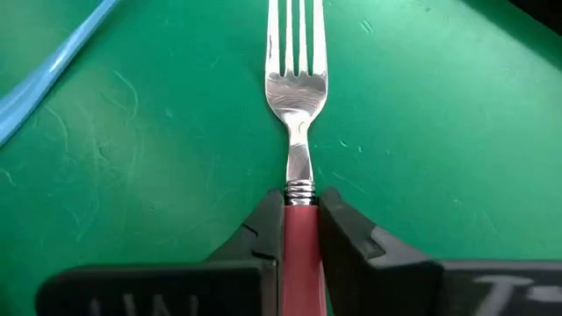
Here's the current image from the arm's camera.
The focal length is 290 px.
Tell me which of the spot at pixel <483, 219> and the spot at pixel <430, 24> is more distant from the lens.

the spot at pixel <430, 24>

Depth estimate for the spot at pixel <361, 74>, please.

5.3 in

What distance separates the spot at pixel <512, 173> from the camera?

4.7 in

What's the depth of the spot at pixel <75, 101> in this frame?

5.4 in

